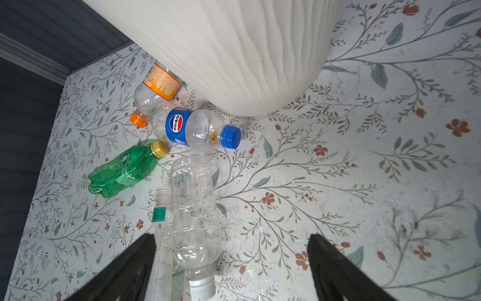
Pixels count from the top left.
To drag the blue-capped bottle located at (198, 129) away from the green bottle located at (116, 176), should I pull it leftward in the picture?
a) no
b) yes
a) no
To approach the blue-capped bottle located at (198, 129) from the side facing the green bottle located at (116, 176), do I come in from the left or right, in the camera view?
a) left
b) right
a) left
If y increases upward from the bottom of the image, is the y of the blue-capped bottle located at (198, 129) minus the y of the green bottle located at (116, 176) positive or negative?
a) positive
b) negative
a) positive
